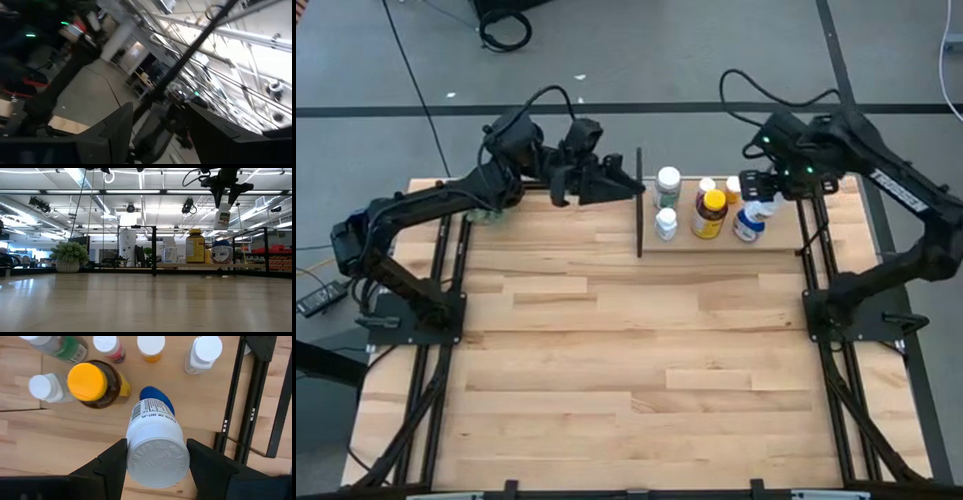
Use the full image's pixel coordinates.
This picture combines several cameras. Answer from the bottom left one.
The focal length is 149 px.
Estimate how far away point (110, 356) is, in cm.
25.9
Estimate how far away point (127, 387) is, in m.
0.276
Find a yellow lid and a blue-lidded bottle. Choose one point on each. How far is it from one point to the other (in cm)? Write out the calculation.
Yellow lid: at (87, 381), depth: about 18.3 cm
Blue-lidded bottle: at (153, 392), depth: about 22.8 cm
Gap across the image: about 8.4 cm
Depth gap = 22.8 - 18.3 = 4.5 cm
Distance = sqrt(gap across the image^2 + depth gap^2) = sqrt(8.4^2 + 4.5^2) = 9.5 cm
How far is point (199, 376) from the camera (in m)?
0.301
